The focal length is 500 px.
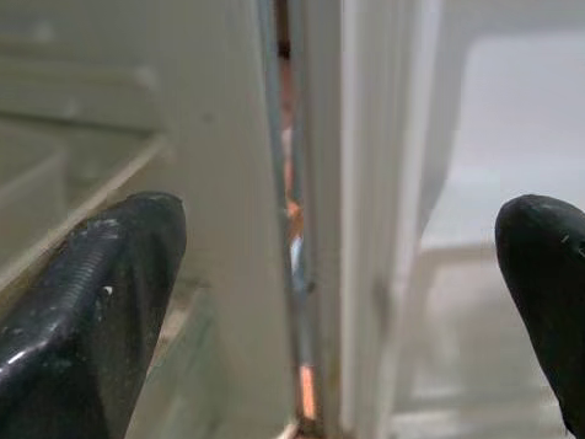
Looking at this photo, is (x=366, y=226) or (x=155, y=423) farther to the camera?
(x=155, y=423)

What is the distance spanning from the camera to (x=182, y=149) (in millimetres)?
403

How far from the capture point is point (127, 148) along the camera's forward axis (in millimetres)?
412

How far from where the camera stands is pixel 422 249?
0.342 m

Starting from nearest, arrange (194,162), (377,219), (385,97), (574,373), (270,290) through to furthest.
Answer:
(574,373), (385,97), (377,219), (194,162), (270,290)

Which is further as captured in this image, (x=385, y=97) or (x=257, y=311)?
(x=257, y=311)

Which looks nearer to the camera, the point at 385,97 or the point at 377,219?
the point at 385,97

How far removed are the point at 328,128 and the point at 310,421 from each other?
1.452 ft

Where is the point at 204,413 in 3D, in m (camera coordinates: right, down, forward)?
(-0.106, 0.234, 0.615)

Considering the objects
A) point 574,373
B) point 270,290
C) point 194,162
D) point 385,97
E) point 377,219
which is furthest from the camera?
point 270,290

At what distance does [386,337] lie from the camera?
381 millimetres

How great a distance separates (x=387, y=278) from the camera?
340mm

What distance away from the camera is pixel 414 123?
0.255 m

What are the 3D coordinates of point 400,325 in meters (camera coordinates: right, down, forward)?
(0.080, 0.078, 0.371)

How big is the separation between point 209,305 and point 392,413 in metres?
0.212

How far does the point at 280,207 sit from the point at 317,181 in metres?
0.055

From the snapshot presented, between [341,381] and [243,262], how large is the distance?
18.1 centimetres

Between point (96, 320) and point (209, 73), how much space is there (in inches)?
12.22

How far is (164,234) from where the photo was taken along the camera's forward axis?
0.285ft

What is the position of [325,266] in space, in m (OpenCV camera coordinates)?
(0.029, 0.041, 0.436)

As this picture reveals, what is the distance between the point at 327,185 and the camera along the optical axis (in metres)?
0.374

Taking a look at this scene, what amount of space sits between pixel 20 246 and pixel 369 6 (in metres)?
0.243

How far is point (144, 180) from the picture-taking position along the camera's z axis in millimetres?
435
